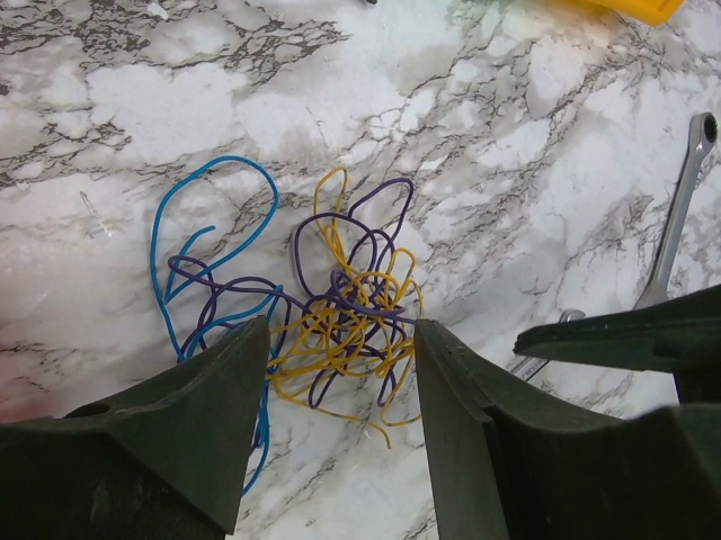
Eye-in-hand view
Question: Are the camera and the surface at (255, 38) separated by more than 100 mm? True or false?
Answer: true

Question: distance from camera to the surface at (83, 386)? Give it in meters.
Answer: About 0.174 m.

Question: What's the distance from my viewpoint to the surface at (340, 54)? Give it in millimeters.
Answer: About 229 mm from the camera.

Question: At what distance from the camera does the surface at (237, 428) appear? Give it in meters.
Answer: Close to 0.109 m.

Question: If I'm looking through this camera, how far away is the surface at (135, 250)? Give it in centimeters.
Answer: 18.2 cm from the camera.

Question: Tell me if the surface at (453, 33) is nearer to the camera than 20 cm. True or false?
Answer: false

